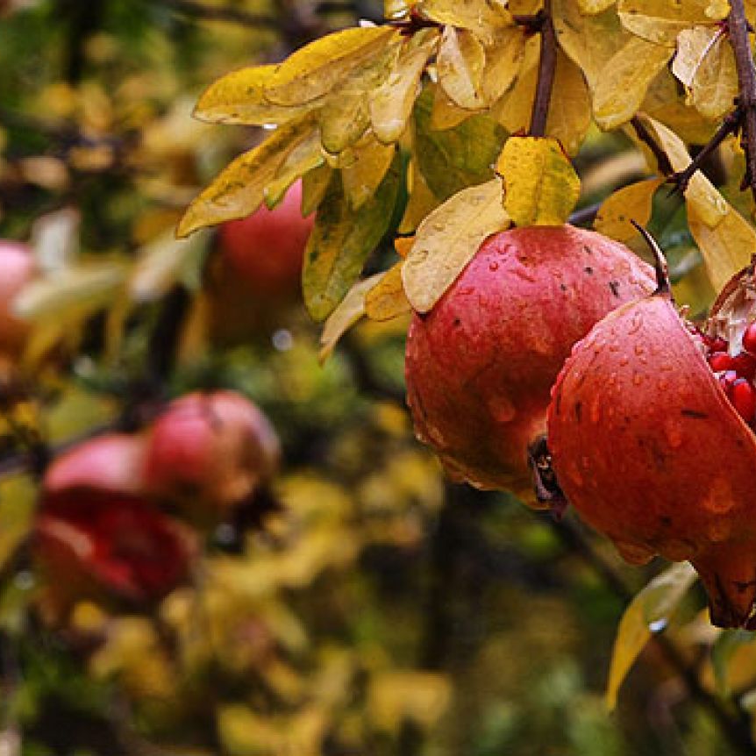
The pomegranate @ (730,428) and the yellow leaf @ (246,178): which one is nearer to the camera?
the pomegranate
The wet leaf @ (645,621) is how far from the camera?
about 608 mm
The yellow leaf @ (246,178) to the pomegranate @ (730,428), how far?
about 151 mm
